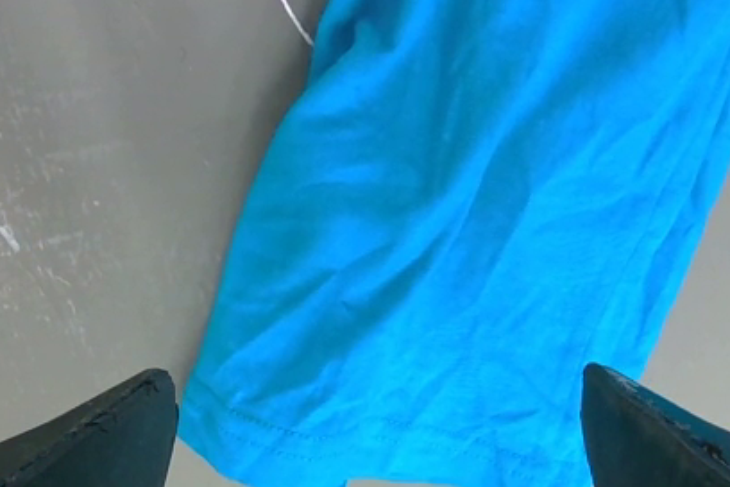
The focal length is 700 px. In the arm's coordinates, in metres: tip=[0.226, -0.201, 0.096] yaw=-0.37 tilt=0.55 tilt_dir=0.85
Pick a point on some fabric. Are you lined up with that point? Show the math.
Fabric: pixel (478, 205)
Spot straight below the gripper: (335, 292)
Gap right in the image ≈ 0.047 m
Gap up in the image ≈ 0.020 m
Image right, in the arm's axes = (cos(yaw), sin(yaw)) = (cos(-0.37), sin(-0.37)) = (0.932, -0.362)
Image up, in the arm's axes = (-sin(yaw), cos(yaw)) = (0.362, 0.932)
Move = gap right × image right + gap up × image up = 0.047 × (0.932, -0.362) + 0.020 × (0.362, 0.932) = (0.051, 0.002) m
Goal = tip + move = (0.226, -0.201) + (0.051, 0.002) = (0.277, -0.199) m
Distance to move = √(0.051² + 0.002²) = 0.051 m
Lined up (within 0.02 m)? 0.051 ≥ 0.02, so no
